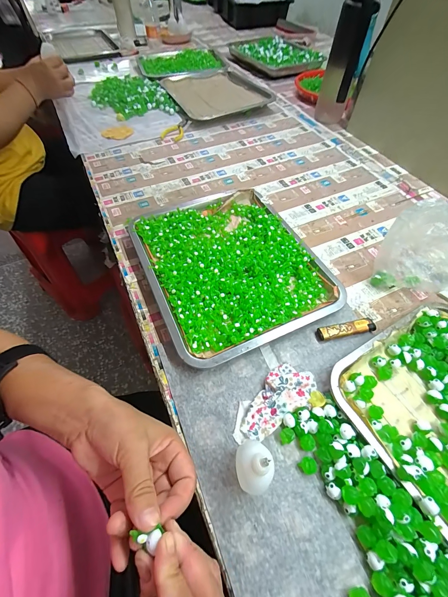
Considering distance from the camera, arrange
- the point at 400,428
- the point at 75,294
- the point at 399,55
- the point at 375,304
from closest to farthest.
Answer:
the point at 400,428 < the point at 375,304 < the point at 399,55 < the point at 75,294

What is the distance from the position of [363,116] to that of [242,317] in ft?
2.29

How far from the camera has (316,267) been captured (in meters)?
0.42

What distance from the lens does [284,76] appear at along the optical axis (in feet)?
3.03

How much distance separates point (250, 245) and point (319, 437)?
11.53 inches

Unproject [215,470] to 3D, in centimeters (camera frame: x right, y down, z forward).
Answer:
(-0.8, 18.1, 27.8)

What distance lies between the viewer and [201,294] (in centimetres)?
38.5

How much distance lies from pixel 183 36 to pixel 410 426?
1.78 meters

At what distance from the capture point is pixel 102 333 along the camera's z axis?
1123mm

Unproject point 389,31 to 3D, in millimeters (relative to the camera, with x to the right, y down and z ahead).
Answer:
(333, -536, 530)

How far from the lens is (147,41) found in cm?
125.2

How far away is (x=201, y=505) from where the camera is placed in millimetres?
263

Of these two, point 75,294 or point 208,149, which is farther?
point 75,294

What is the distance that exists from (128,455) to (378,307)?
0.38 metres

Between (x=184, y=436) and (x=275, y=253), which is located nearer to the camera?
(x=184, y=436)

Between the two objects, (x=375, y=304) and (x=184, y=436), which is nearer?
(x=184, y=436)

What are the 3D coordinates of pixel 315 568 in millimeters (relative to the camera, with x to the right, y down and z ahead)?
(83, 244, 240)

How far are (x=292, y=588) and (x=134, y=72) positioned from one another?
150.0cm

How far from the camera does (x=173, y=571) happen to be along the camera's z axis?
0.17m

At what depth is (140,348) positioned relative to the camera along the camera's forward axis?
3.546 ft

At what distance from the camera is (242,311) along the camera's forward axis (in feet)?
1.22

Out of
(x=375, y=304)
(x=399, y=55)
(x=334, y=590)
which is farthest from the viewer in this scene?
(x=399, y=55)

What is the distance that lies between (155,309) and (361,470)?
0.31 m
